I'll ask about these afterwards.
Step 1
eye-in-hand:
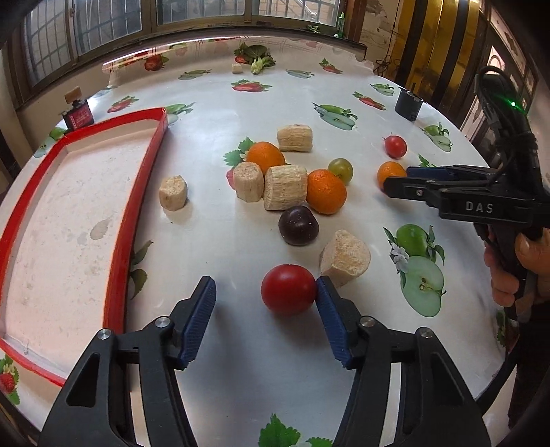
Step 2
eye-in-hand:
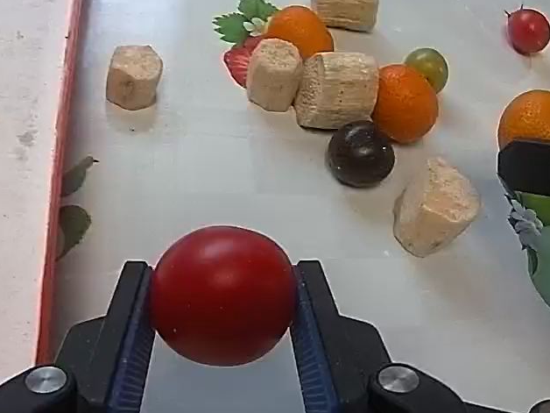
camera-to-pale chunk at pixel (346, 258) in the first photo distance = 11.7 centimetres
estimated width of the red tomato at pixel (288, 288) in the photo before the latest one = 3.0 centimetres
